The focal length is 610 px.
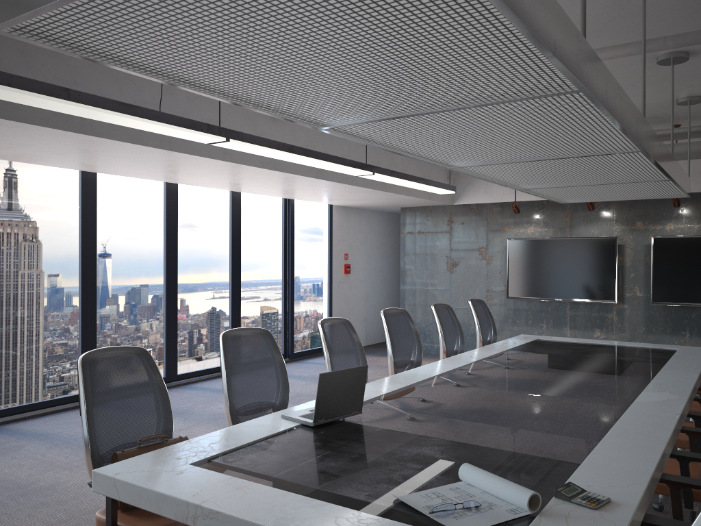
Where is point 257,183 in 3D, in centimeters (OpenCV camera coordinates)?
(-114, -97, 748)

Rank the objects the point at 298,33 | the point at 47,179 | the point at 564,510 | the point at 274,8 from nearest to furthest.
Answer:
the point at 274,8 < the point at 298,33 < the point at 564,510 < the point at 47,179

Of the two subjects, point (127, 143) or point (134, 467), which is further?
point (127, 143)

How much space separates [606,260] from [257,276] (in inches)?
200

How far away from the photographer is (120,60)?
2168 millimetres

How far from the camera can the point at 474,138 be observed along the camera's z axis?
3536mm

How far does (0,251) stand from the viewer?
234 inches

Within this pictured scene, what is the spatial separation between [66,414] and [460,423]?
15.6 ft

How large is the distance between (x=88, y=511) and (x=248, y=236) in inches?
212

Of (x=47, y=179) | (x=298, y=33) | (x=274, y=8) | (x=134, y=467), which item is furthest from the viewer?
(x=47, y=179)

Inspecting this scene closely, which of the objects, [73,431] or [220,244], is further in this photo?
[220,244]

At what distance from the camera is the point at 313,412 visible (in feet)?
10.9

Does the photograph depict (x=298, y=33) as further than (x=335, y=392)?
No

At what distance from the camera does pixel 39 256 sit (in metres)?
6.27

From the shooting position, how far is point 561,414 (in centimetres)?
339

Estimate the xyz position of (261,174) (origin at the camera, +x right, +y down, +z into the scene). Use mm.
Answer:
(-977, -970, 6692)

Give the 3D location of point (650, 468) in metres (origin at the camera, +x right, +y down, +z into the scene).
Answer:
(1.24, 0.85, 2.50)

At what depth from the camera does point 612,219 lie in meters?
8.80

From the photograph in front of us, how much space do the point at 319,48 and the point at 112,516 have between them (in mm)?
2086

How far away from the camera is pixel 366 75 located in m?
2.34

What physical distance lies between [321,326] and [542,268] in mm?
5745

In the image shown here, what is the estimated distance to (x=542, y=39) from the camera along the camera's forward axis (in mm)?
1922

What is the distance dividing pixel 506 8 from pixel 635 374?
12.2 feet
